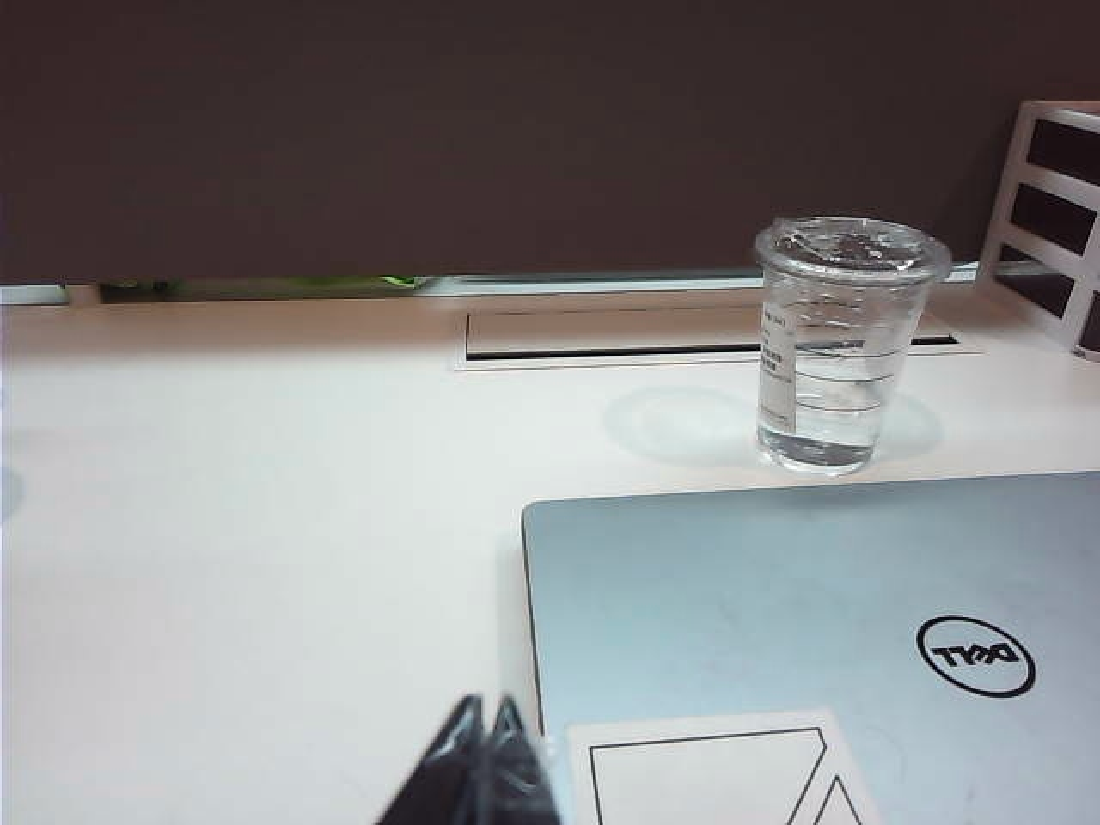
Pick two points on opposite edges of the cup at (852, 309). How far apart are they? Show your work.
Actual span ≈ 13.5 cm
Endpoints: (852, 219), (852, 470)
Apparent span = 470 - 219 = 251 px
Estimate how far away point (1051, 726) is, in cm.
25.9
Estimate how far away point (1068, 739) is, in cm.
25.5
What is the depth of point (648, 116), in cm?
61.5
